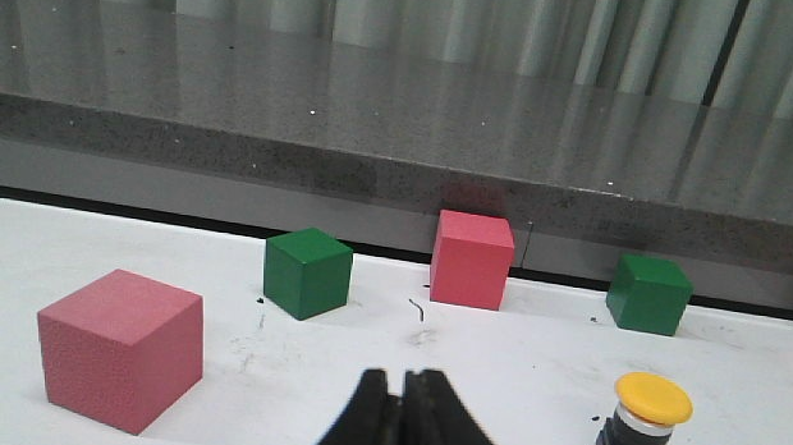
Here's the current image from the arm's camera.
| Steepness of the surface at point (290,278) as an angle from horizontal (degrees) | 90° |
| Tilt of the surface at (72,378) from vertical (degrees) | 1° |
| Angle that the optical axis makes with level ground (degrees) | 23° |
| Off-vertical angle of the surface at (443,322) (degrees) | 90° |
